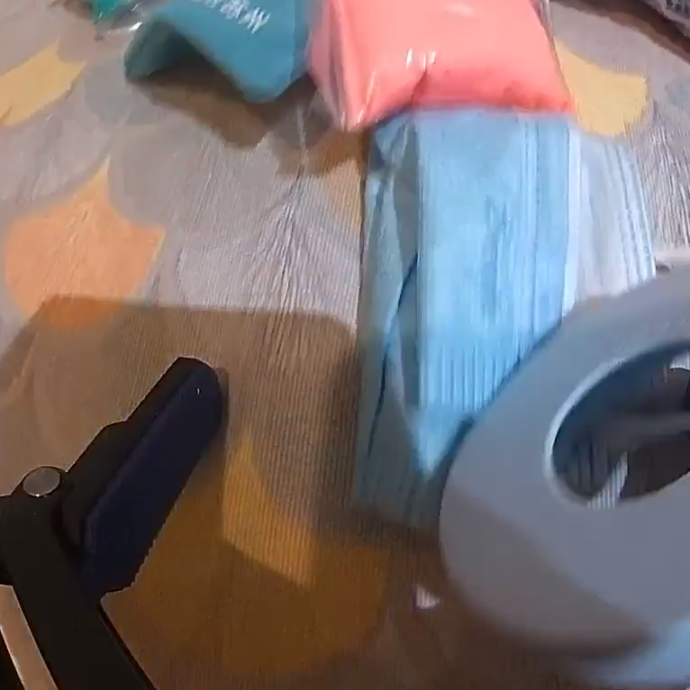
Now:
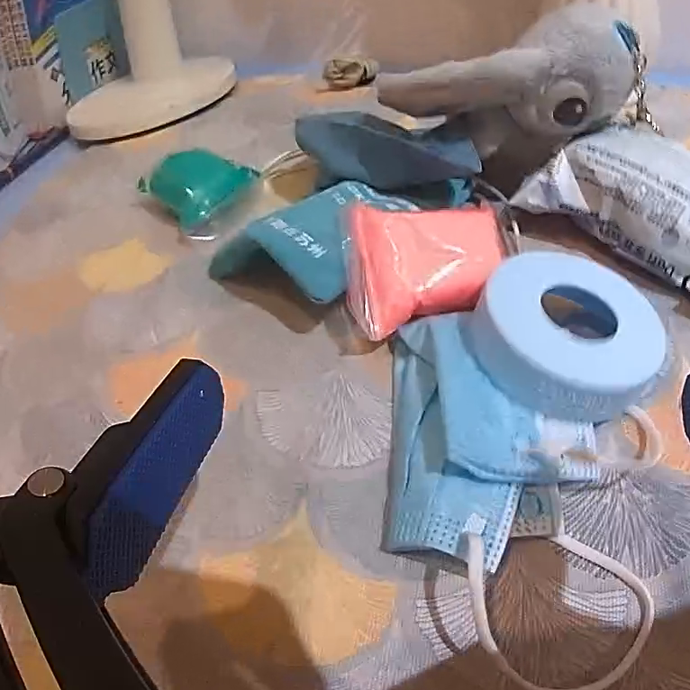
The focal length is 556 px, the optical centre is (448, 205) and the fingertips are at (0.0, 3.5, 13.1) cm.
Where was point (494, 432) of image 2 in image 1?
[495, 333]
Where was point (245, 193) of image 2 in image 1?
out of view
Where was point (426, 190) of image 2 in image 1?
out of view
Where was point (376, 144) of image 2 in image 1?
out of view
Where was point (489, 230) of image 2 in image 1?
out of view
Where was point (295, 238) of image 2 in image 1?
[222, 8]
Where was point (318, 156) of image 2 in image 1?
out of view
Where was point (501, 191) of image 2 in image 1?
out of view
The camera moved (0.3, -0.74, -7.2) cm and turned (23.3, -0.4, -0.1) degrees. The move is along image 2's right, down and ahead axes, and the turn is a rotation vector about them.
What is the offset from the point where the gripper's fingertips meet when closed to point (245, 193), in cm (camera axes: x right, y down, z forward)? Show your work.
Same point in image 1: out of view, so can't triangulate
Estimated depth ≈ 27.9 cm
Right of the camera ≈ -10.7 cm
Down from the camera ≈ -0.6 cm
From the fingertips = (right, down, depth) - fingertips = (-10.7, -0.6, 27.9) - (0.0, 3.5, 13.1) = (-10.7, -4.1, 14.8) cm
Would closing now pinch that exact spot? no
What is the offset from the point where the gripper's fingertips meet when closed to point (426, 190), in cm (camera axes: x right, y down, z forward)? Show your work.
Same point in image 1: out of view, so can't triangulate
Estimated depth ≈ 25.9 cm
Right of the camera = (x - centre x) · depth / focal length = (426 - 448) · 25.9 / 556 = -1.0 cm
Down from the camera = (y - centre y) · depth / focal length = (190 - 205) · 25.9 / 556 = -0.7 cm
From the fingertips = (right, down, depth) - fingertips = (-1.0, -0.7, 25.9) - (0.0, 3.5, 13.1) = (-1.0, -4.2, 12.8) cm
Would closing now pinch that exact spot? no
